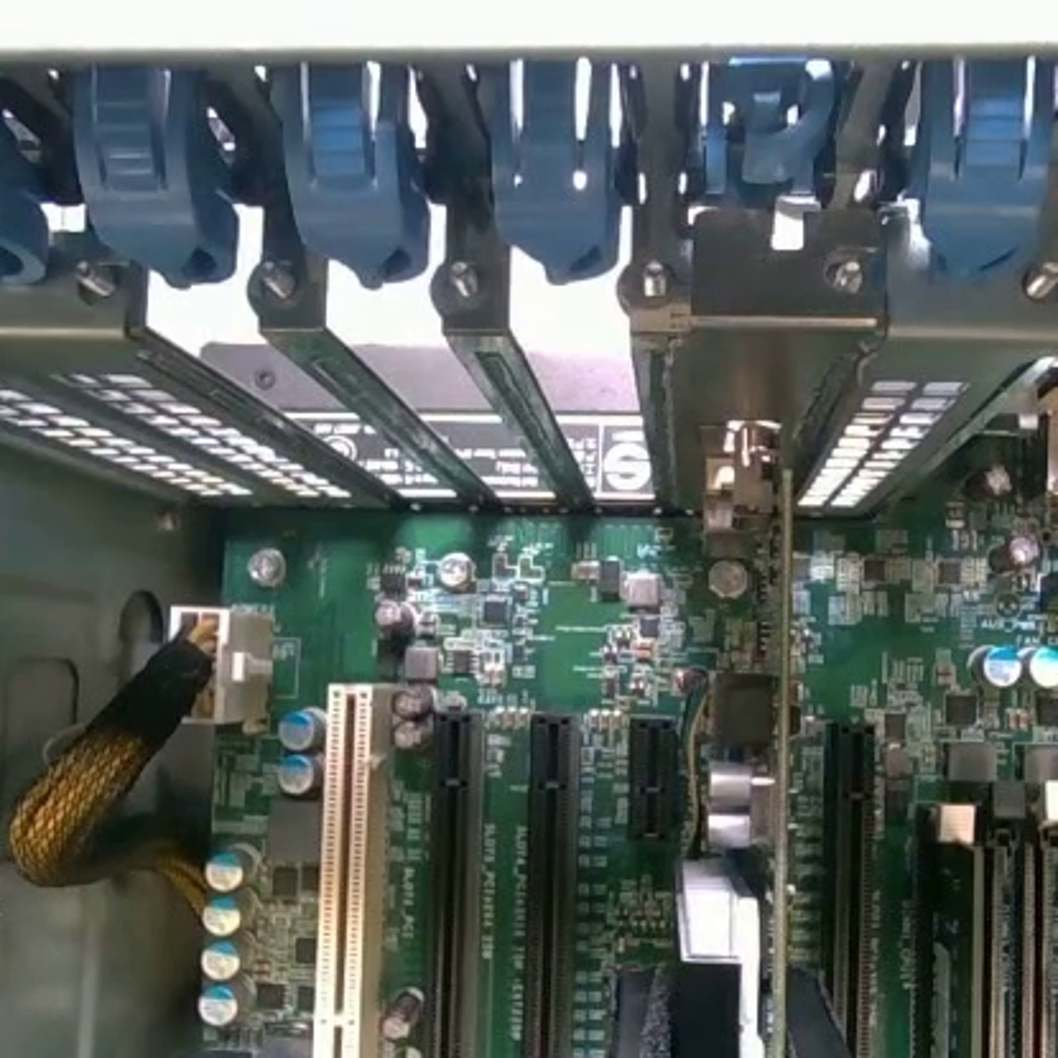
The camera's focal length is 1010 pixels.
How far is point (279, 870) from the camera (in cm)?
21.5
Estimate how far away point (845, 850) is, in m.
0.207
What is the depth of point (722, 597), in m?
0.217
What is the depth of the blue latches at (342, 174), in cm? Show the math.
Actual size ≈ 1.2 cm
Edges: (288, 184), (414, 163)
Size in pixels = √((414 - 288)² + (184 - 163)²) = 128 px
Depth = focal length × actual size / size in pixels = 1010 × 1.2 / 128 = 9.5 cm
